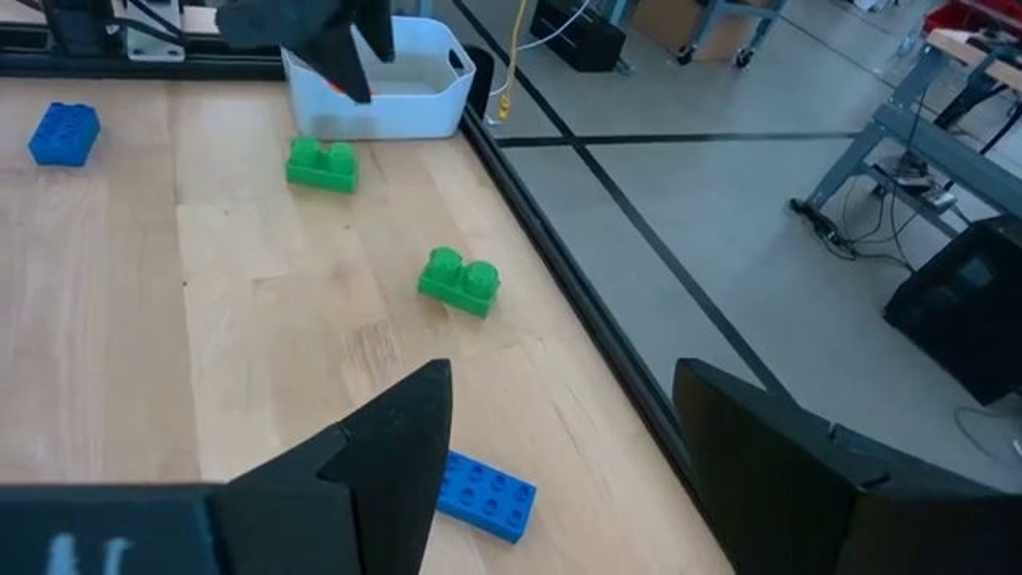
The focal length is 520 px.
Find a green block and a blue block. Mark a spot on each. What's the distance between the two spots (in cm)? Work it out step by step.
Green block: pixel (463, 285), depth ≈ 42.3 cm
Blue block: pixel (66, 134), depth ≈ 43.1 cm
Gap in the image plane ≈ 36.1 cm
Depth gap = 43.1 - 42.3 = 0.8 cm
Total distance = √(gap in the image plane² + depth gap²) = √(36.1² + 0.8²) = 36.1 cm
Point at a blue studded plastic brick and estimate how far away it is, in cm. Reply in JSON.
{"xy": [487, 497], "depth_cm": 31.5}
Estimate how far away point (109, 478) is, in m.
0.289
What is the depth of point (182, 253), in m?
0.403
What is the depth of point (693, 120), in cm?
279.3
